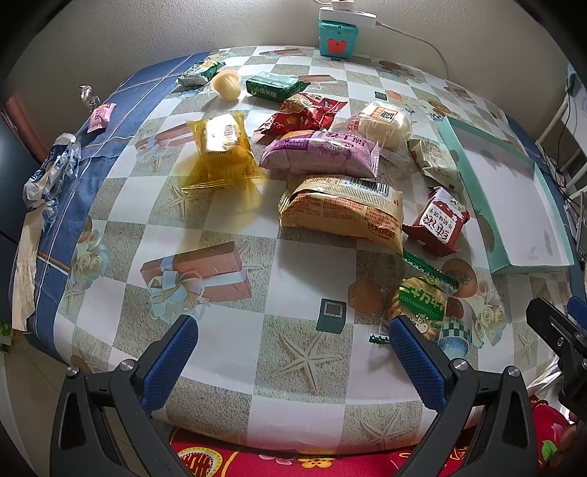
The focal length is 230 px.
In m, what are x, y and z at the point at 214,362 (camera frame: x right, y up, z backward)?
(-0.057, -0.081, -0.145)

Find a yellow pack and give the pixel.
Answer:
(219, 150)

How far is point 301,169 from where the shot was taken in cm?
18.4

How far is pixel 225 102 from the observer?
264 millimetres

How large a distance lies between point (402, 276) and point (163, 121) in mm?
364

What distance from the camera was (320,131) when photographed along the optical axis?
182 millimetres

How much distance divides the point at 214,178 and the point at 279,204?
62 millimetres

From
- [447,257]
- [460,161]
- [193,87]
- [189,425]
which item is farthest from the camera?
[193,87]

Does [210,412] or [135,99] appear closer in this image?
[210,412]

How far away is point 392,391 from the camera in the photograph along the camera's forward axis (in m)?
0.14

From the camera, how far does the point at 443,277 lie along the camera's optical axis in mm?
154

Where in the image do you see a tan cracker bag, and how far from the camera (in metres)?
[345, 212], 0.154 metres

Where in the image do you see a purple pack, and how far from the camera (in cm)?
(319, 152), 16.8 cm

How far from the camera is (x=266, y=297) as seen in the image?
6.49 inches

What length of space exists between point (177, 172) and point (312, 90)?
23.1cm

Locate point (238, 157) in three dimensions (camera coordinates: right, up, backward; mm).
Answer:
(-46, 81, -178)

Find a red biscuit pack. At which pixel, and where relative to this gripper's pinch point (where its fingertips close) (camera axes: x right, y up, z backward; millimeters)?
(438, 219), offset (128, 63, -36)

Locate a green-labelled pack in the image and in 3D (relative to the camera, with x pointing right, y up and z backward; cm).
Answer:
(421, 304), at (9.4, -3.8, -14.2)

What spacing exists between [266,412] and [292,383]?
2.9cm

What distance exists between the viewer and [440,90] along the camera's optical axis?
322 mm

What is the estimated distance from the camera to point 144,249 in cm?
17.9

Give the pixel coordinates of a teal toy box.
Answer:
(336,37)

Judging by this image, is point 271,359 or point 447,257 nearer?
point 271,359
